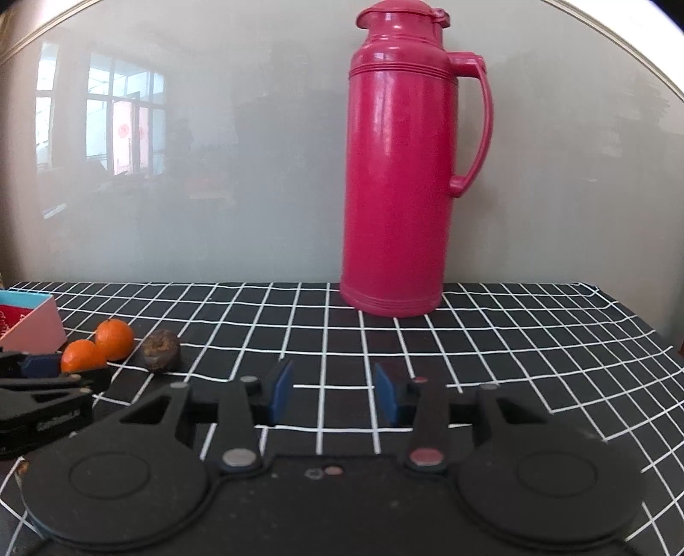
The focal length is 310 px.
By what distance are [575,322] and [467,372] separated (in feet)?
0.751

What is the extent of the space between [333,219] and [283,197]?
77 mm

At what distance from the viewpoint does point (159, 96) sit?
1.167ft

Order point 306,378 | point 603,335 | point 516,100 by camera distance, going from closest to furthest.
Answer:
1. point 306,378
2. point 603,335
3. point 516,100

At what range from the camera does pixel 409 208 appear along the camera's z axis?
32.6 cm

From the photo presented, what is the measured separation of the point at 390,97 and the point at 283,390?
0.305 m

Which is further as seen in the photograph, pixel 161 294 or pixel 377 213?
pixel 161 294

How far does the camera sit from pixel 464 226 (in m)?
0.450

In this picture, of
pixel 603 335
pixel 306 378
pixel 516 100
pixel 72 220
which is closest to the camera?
pixel 306 378

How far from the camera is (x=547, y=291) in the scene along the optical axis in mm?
446

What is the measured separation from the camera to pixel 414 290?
14.15 inches

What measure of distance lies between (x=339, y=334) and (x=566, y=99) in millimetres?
539

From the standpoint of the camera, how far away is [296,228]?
0.445 meters

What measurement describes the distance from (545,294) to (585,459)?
48.2 cm

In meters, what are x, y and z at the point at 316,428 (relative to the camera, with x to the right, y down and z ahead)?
(-0.014, 0.098, 0.214)

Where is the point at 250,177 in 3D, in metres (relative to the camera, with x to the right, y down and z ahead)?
(-0.119, -0.159, 0.415)

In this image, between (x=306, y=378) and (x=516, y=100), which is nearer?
(x=306, y=378)

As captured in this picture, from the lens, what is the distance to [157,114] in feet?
1.204

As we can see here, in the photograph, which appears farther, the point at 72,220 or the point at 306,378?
the point at 72,220

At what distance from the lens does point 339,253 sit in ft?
1.507

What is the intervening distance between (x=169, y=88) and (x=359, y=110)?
0.292 m

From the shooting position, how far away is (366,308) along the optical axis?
1.227ft

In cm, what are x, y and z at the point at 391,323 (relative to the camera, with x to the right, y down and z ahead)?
(6.3, 3.6, 35.4)
